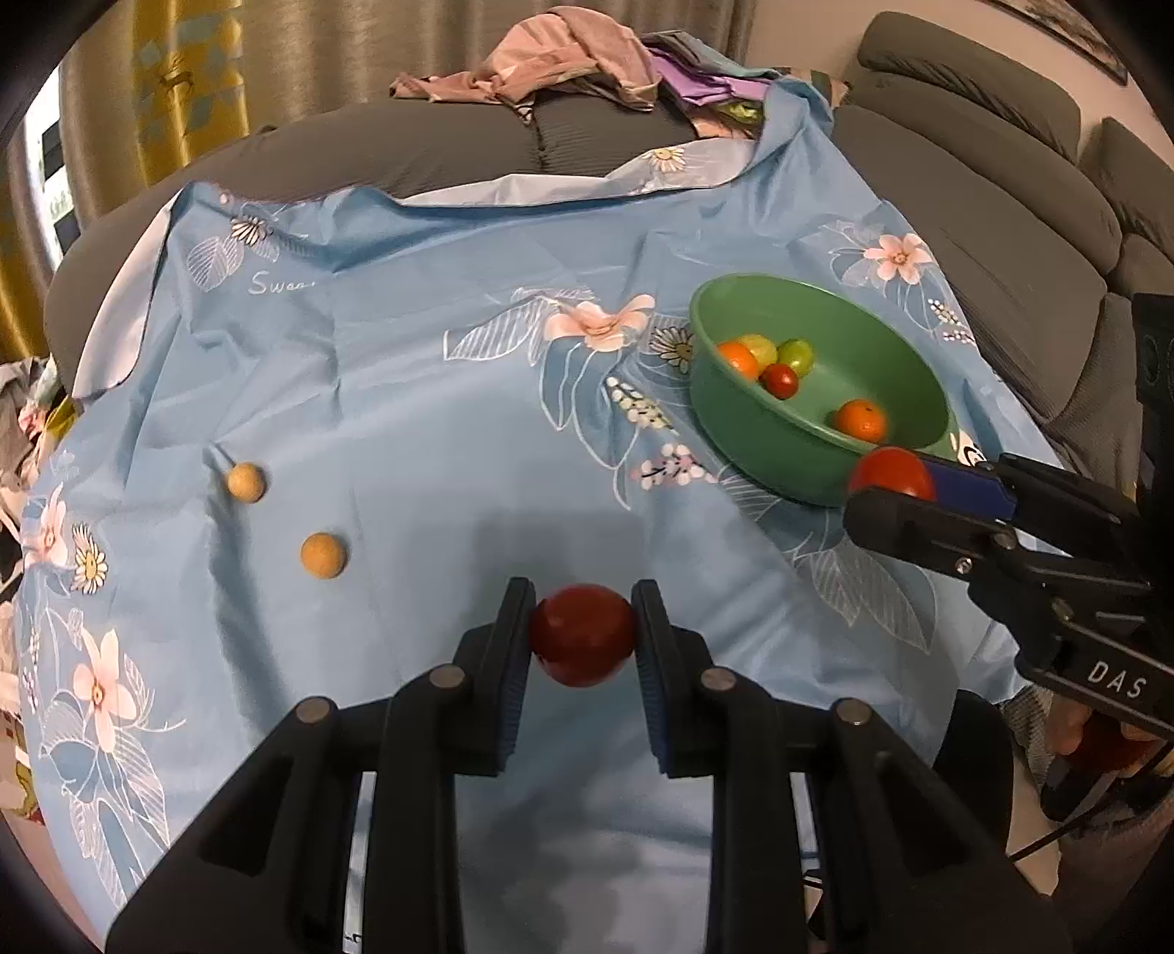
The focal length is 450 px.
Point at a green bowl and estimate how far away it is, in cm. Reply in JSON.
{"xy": [789, 445], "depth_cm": 23.2}
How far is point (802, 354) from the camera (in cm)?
34.3
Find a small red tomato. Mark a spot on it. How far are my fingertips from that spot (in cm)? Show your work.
Where the fingertips would meet: at (587, 597), depth ≈ 13.1 cm
Small red tomato: at (585, 627), depth ≈ 10.2 cm
Forward = object depth − fingertip depth = 10.2 − 13.1 = -2.9 cm
Right of the fingertips ≈ -0.1 cm
Down from the fingertips ≈ 0.0 cm
Total distance = √(forward² + right² + down²) = √((-2.9)² + (-0.1)² + 0.0²) = 2.9 cm
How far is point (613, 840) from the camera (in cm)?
14.4
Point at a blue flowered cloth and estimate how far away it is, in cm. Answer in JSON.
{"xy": [454, 389], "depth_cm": 31.2}
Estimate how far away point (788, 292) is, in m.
0.334
